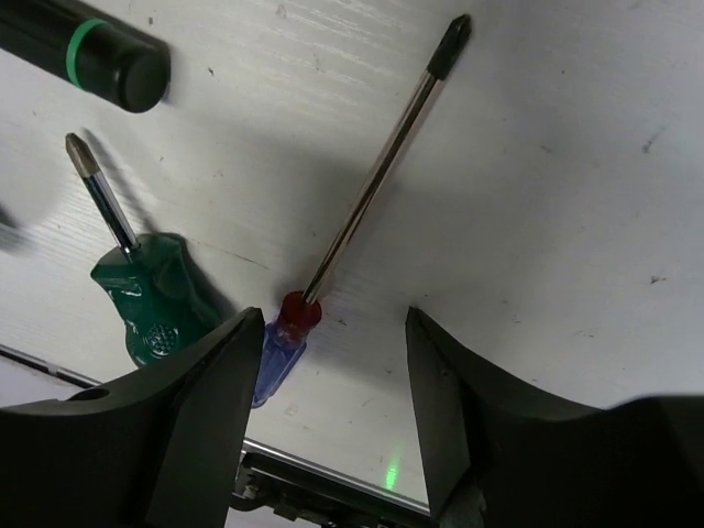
Q: What's the length of the vector from the spot at pixel <494, 344> to the green screwdriver at <154, 297>?
[1] 35 millimeters
[2] 64 millimeters
[3] 211 millimeters
[4] 116 millimeters
A: 4
Q: depth of the spot at pixel <343, 56>
[1] 95 millimeters
[2] 53 millimeters
A: 1
Q: For my depth test, please say which of the green screwdriver at <154, 297> and the spot at pixel <264, 425> is the farther object.
[1] the spot at pixel <264, 425>
[2] the green screwdriver at <154, 297>
A: 1
Q: which one closer to camera, the blue-handled screwdriver at <275, 359> or the spot at pixel <35, 349>?
[1] the blue-handled screwdriver at <275, 359>
[2] the spot at pixel <35, 349>
A: 1
Q: Less than 290 millimeters from the camera: is that where the spot at pixel <494, 344> is?
[1] No
[2] Yes
A: 2
Q: How far does the camera sit from the spot at pixel <76, 147>?
[1] 341 millimeters
[2] 123 millimeters
[3] 567 millimeters
[4] 205 millimeters
A: 2
Q: So is the spot at pixel <349, 131> further from the camera than 60 millimeters, would you say?
[1] No
[2] Yes
A: 2
